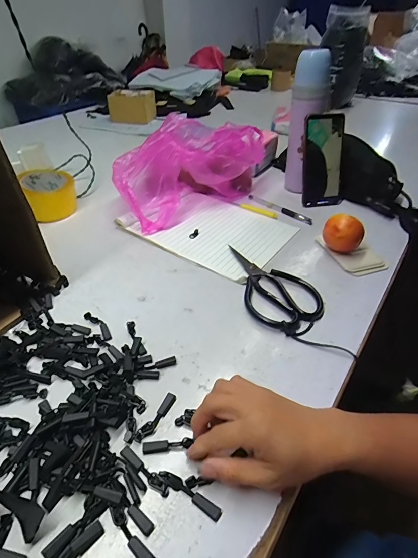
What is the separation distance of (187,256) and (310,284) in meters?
0.191

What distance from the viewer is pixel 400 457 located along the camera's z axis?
0.886 ft

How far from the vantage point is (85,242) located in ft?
1.883

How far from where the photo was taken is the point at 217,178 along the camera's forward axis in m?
0.623

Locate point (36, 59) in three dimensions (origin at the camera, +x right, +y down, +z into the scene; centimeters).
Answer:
(-115.6, -146.9, 220.1)

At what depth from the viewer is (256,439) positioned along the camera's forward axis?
0.248 metres

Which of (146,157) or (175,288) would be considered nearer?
(175,288)

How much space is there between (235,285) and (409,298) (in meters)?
1.788

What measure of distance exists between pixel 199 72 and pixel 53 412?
1.403m

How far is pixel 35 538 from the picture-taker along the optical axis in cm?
25.0

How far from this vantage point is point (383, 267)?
19.60 inches

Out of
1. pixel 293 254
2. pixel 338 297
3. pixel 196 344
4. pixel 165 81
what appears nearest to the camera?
pixel 196 344

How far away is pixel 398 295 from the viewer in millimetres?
1868

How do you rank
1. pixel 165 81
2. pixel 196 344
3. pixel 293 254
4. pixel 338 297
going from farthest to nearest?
pixel 165 81 → pixel 293 254 → pixel 338 297 → pixel 196 344

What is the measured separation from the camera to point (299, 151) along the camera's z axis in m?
0.641

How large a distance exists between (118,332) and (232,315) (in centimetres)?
14.6

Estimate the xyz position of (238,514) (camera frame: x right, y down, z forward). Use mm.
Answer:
(24, 188, 262)

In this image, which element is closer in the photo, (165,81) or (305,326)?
(305,326)

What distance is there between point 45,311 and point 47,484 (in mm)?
216

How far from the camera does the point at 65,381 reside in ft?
1.165

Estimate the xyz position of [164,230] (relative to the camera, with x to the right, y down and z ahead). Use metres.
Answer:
(-0.078, -0.083, 0.570)

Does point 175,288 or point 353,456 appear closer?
point 353,456

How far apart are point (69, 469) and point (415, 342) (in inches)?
78.83
